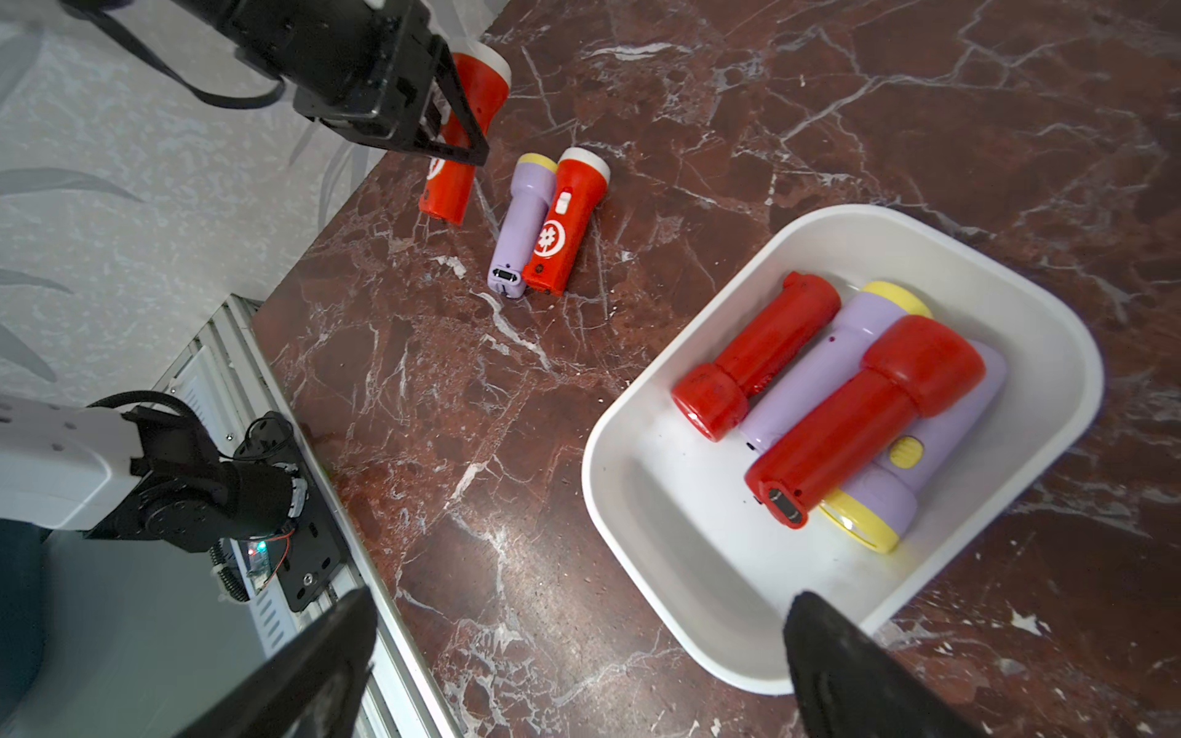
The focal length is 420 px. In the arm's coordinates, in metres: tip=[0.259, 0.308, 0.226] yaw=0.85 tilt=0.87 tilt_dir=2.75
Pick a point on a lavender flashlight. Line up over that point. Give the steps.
Lavender flashlight: pixel (524, 217)
Spot straight below the gripper: (689, 560)
Error right in the image ≈ -0.120 m
Error up in the image ≈ 0.269 m
Image right, in the arm's axes = (cos(yaw), sin(yaw)) = (cos(0.85), sin(0.85)) = (0.660, 0.751)
Image up, in the arm's axes = (-sin(yaw), cos(yaw)) = (-0.751, 0.660)
Move = error right × image right + error up × image up = -0.120 × (0.660, 0.751) + 0.269 × (-0.751, 0.660) = (-0.281, 0.087) m
New position = tip + move = (0.259, 0.308) + (-0.281, 0.087) = (-0.022, 0.395) m
Distance to move = √((-0.281)² + 0.087²) = 0.294 m
Lined up before moving (within 0.02 m)? 0.294 ≥ 0.02, so no
